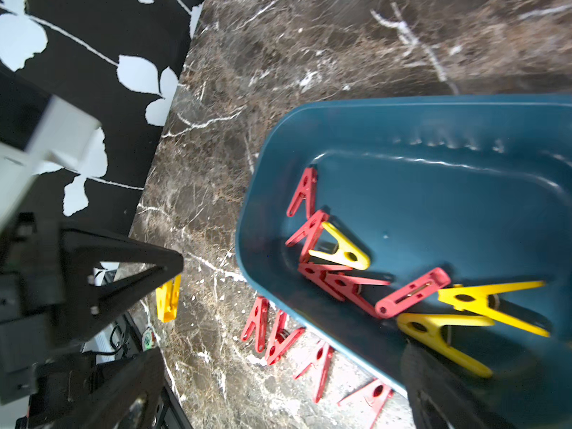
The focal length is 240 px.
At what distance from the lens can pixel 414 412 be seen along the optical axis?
0.282 feet

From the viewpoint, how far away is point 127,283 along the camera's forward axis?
180 mm

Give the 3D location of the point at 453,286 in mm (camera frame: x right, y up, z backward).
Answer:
(123, -50, -179)

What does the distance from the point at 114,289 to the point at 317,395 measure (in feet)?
0.631

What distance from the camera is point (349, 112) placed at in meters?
0.208

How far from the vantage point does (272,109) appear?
34.9cm

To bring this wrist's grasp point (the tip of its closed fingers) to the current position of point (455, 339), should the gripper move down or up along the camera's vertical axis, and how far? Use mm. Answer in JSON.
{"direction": "down", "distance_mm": 30}

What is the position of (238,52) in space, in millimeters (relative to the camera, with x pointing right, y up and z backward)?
(-85, 268, -434)

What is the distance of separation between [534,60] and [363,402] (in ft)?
0.924

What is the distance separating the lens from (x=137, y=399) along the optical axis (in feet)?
0.250

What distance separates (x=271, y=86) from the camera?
0.361 meters

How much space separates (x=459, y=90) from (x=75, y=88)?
667 millimetres

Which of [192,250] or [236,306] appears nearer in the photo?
[236,306]

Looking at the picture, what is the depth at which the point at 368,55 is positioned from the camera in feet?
0.889

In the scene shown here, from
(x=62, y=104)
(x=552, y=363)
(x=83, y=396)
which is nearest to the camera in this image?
(x=62, y=104)

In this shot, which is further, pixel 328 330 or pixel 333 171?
pixel 333 171

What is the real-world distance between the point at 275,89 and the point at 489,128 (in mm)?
271

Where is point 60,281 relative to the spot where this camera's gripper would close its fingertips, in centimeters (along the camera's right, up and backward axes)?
(-11.3, 2.1, -2.5)

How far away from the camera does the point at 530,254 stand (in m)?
0.162

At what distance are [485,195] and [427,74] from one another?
0.119 meters

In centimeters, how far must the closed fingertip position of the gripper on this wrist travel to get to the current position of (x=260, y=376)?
21.6

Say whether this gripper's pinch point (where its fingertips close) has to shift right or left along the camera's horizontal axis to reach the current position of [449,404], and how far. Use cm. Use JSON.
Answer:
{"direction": "right", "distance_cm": 4.9}

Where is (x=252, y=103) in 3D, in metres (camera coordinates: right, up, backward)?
(-0.053, 0.161, -0.379)

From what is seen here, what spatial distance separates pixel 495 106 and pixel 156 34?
0.697 meters

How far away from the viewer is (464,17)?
0.220 meters

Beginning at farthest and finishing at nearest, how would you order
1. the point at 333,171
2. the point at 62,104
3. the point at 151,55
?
the point at 151,55, the point at 333,171, the point at 62,104

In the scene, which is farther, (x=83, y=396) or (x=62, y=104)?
(x=83, y=396)
